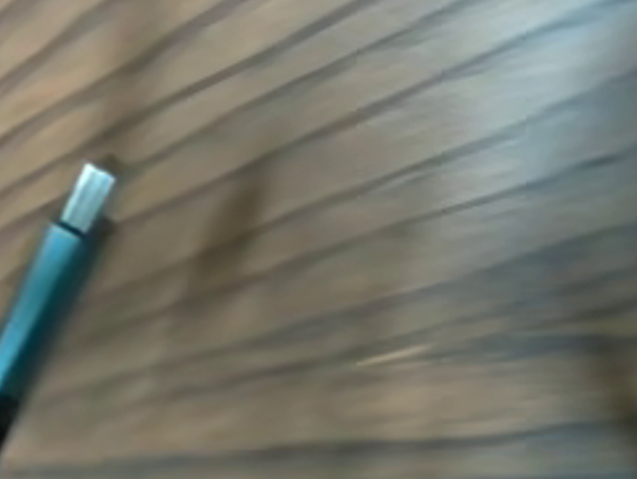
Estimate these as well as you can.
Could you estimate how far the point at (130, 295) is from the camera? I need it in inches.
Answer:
Roughly 5.6 in
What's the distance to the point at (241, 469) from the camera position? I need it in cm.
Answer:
Roughly 13.7 cm
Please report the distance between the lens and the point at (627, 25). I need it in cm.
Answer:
Roughly 9.8 cm
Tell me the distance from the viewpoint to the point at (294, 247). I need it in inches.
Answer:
Roughly 4.9 in
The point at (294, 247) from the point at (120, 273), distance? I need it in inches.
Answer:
Roughly 1.3 in
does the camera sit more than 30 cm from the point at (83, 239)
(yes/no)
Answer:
No
